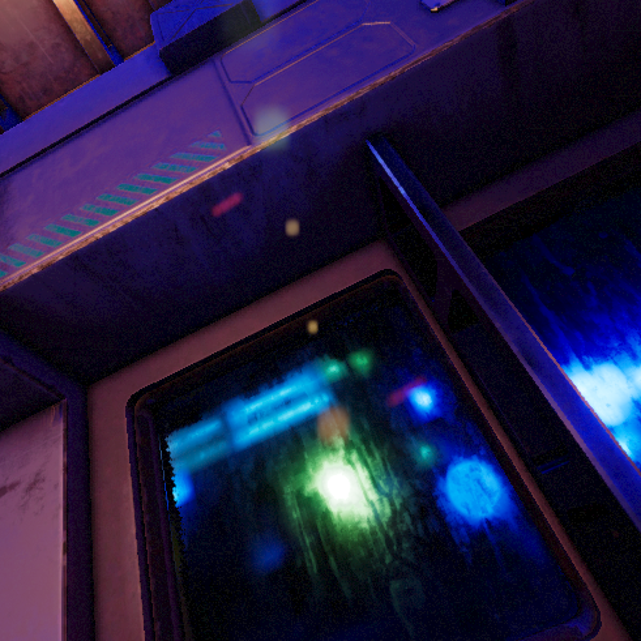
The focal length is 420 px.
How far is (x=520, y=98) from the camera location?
1385 mm

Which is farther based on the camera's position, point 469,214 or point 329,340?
point 329,340

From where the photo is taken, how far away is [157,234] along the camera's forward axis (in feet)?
4.54

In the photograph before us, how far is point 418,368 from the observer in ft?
5.18

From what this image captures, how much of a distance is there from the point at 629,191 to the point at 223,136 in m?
1.53

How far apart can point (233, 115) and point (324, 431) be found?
1178 mm

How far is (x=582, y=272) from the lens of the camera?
5.05 feet

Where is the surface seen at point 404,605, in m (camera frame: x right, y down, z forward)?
(0.24, 0.83, 1.32)

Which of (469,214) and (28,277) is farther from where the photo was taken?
(469,214)

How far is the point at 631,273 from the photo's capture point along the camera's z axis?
1489 millimetres

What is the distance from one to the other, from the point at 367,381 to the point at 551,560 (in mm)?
733

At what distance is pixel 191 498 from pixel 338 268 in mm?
1047

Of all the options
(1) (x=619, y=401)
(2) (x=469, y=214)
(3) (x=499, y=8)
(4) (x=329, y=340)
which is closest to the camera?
(3) (x=499, y=8)

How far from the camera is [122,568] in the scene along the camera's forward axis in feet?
4.68

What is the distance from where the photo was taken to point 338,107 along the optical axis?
4.10 ft

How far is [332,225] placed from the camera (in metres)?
1.54

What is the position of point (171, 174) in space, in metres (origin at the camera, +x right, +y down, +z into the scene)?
(-0.50, -0.49, 1.35)

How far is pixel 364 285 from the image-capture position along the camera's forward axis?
166 centimetres

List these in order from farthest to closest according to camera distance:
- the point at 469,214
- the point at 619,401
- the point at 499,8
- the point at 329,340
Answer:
the point at 329,340, the point at 469,214, the point at 619,401, the point at 499,8

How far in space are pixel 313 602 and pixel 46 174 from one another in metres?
1.83

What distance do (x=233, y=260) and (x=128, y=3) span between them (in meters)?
1.60

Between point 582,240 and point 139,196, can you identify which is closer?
point 139,196

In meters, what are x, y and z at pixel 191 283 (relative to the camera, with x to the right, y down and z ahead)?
(-0.49, -0.14, 1.56)
